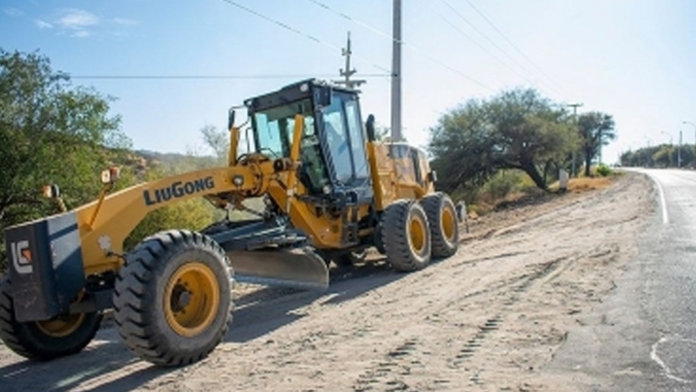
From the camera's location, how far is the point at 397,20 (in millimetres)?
21844

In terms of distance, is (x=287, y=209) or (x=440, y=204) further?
(x=440, y=204)

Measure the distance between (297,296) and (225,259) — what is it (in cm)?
270

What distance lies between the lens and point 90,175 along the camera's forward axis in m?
15.5

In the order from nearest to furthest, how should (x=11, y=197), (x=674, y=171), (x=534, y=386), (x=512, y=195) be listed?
(x=534, y=386), (x=11, y=197), (x=512, y=195), (x=674, y=171)

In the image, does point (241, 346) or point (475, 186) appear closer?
point (241, 346)

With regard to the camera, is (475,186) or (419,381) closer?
(419,381)

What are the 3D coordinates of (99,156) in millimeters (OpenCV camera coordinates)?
(-6517, -1041, 16359)

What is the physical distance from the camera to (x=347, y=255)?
1054 cm

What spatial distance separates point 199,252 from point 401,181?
238 inches

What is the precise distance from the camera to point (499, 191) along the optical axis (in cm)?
4131

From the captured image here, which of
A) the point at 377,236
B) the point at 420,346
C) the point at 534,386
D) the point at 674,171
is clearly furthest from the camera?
the point at 674,171

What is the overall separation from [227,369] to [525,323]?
8.53 feet

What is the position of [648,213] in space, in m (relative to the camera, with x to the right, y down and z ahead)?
(7.58, 0.44, 15.78)

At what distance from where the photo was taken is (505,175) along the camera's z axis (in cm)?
4338

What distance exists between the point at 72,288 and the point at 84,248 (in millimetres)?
363

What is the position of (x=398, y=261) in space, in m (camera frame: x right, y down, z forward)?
(0.74, 0.97, 9.27)

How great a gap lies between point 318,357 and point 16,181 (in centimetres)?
1208

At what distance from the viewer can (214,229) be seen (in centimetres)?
727

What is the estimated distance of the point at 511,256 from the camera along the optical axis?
32.0ft

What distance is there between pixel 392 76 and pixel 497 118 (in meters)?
18.5

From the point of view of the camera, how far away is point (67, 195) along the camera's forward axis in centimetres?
1520

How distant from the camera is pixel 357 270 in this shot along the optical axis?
10.3 m
